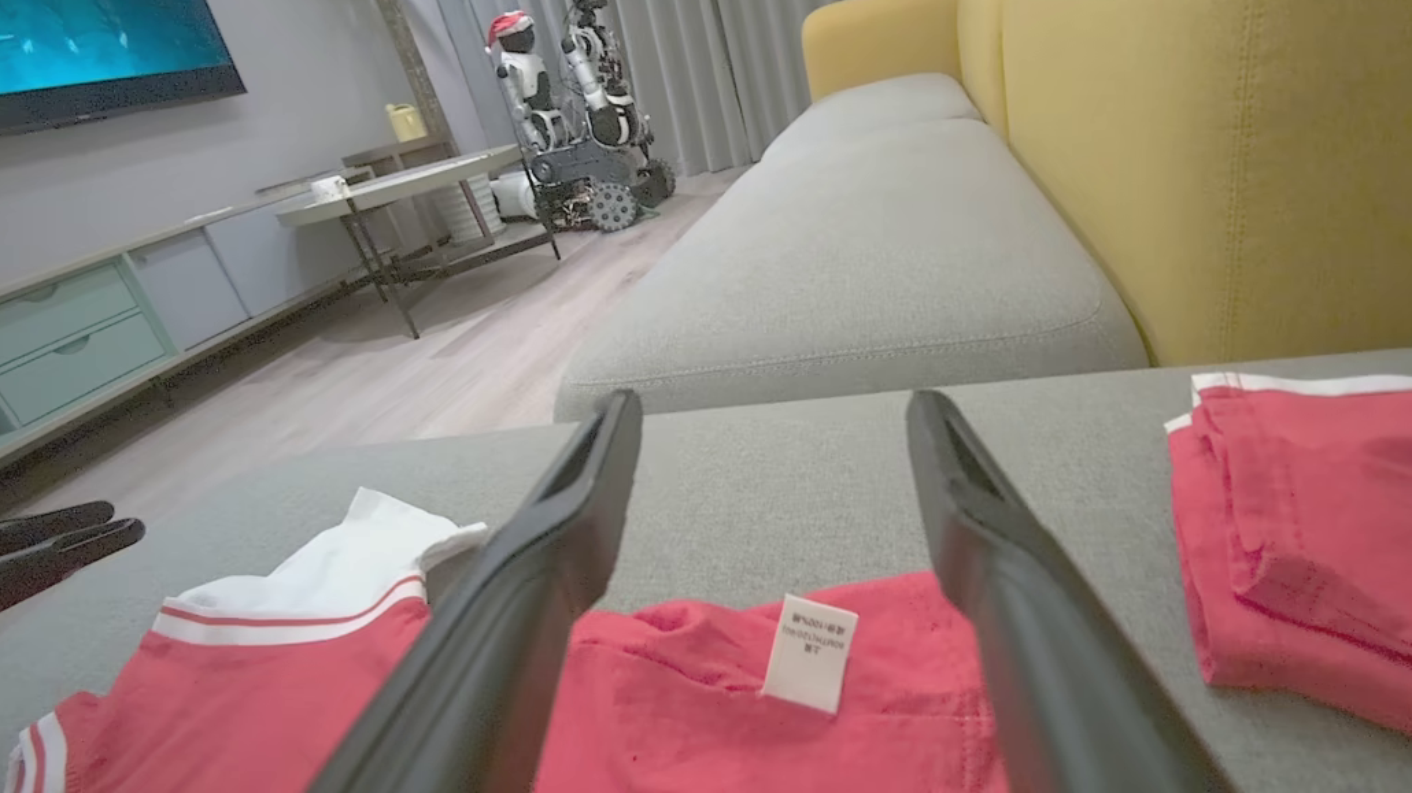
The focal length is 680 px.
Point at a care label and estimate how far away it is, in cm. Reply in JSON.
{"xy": [816, 626], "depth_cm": 22.9}
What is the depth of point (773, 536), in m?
0.316
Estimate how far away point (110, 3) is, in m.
2.019
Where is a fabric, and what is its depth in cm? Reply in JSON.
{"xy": [671, 726], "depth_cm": 21.4}
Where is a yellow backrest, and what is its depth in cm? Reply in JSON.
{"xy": [1309, 96], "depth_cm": 40.6}
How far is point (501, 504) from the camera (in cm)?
40.2
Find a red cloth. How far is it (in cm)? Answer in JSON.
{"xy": [1407, 521], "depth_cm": 20.1}
